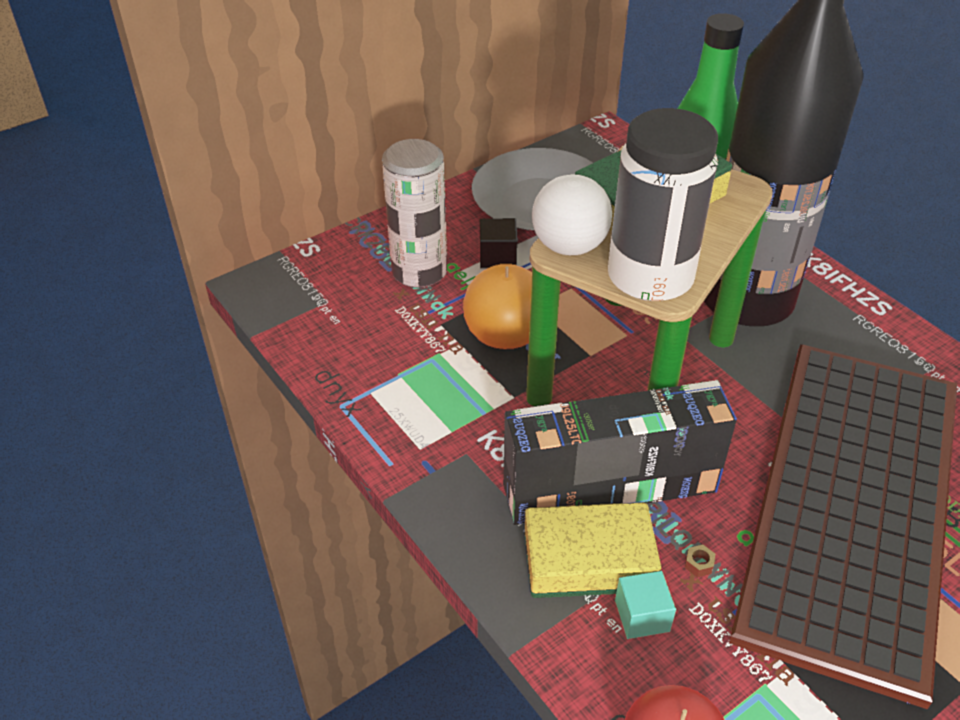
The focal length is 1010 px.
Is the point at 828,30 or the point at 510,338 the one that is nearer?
the point at 828,30

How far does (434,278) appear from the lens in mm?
943

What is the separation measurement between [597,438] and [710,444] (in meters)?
0.091

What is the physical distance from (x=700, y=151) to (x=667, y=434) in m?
0.208

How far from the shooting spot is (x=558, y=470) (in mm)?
723

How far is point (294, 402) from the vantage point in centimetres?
87.0

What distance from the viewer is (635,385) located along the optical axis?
0.862 m

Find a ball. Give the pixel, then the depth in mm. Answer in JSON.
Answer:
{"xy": [572, 214], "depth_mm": 691}

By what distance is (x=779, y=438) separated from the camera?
31.62 inches

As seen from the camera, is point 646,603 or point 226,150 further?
point 226,150

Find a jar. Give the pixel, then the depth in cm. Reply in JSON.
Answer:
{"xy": [662, 203], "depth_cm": 63.2}

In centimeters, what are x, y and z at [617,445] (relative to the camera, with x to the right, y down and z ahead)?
(9.7, 6.1, 71.5)

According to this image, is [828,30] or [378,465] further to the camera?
[378,465]

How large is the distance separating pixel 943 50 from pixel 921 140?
538mm

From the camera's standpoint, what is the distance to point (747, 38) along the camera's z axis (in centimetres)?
316.3

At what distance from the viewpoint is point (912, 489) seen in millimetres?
766

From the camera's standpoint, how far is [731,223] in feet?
2.486

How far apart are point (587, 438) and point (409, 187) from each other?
0.951 feet

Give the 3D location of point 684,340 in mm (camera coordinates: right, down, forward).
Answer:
(145, -14, 716)
